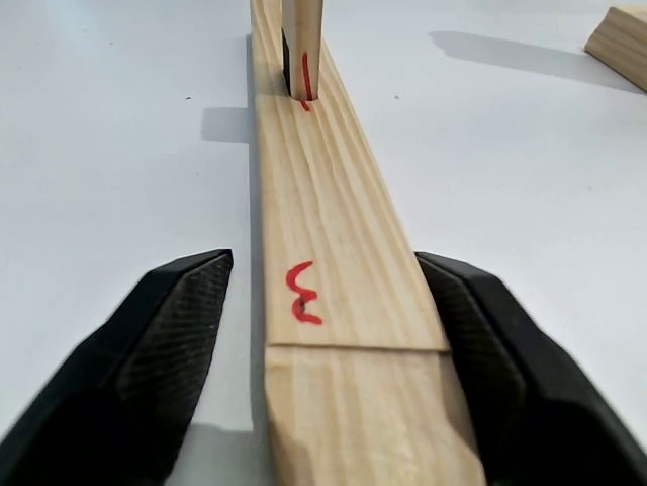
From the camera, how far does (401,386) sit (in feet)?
0.201

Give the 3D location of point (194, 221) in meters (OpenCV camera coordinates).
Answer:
(-0.045, -0.011, 0.109)

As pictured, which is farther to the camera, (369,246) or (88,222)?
(88,222)

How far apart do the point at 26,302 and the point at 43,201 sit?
4.4cm

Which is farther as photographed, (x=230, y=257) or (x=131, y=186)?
(x=131, y=186)

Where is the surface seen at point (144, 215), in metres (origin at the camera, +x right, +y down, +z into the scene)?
(-0.063, -0.013, 0.110)

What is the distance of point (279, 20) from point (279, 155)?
9.2 centimetres

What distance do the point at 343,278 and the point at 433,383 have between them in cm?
3.0

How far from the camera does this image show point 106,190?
116 millimetres

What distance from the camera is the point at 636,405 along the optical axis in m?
0.073

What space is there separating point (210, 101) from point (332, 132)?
0.080 m

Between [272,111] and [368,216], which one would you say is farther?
[272,111]

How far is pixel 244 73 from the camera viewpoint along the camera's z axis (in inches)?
6.73

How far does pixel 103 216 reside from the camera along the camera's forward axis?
0.357 ft

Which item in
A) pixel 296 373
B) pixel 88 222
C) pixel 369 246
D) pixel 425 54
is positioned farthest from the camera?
pixel 425 54

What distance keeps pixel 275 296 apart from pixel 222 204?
58mm

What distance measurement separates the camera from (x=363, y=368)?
0.205ft

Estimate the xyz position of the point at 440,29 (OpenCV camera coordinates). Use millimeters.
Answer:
(81, -149, 207)

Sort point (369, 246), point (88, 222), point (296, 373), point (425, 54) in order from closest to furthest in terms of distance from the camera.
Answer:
point (296, 373)
point (369, 246)
point (88, 222)
point (425, 54)

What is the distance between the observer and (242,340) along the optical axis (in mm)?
85

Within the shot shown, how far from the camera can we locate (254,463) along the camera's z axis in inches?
2.65

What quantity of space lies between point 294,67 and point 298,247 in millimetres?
70

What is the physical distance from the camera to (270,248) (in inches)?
3.14
